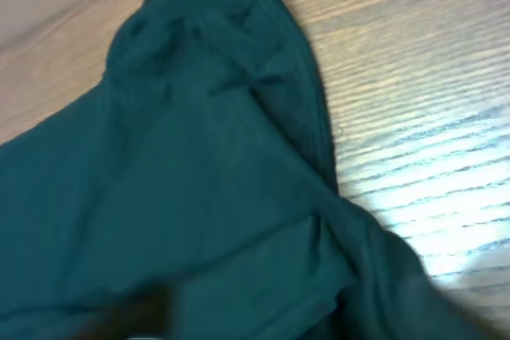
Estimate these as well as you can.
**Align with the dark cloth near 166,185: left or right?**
left

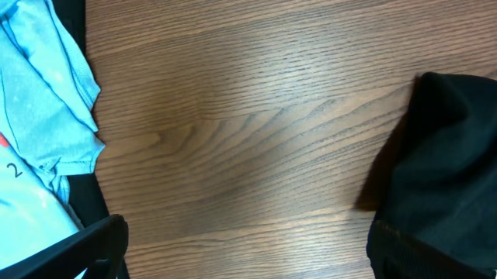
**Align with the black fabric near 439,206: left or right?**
right

